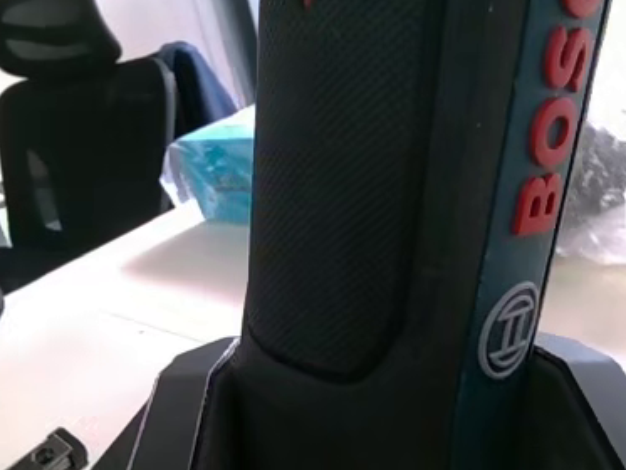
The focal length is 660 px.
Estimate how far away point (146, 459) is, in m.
0.066
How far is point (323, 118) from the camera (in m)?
0.063
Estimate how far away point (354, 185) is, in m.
0.063
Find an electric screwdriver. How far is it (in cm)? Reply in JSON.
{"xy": [427, 59], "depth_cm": 5.8}
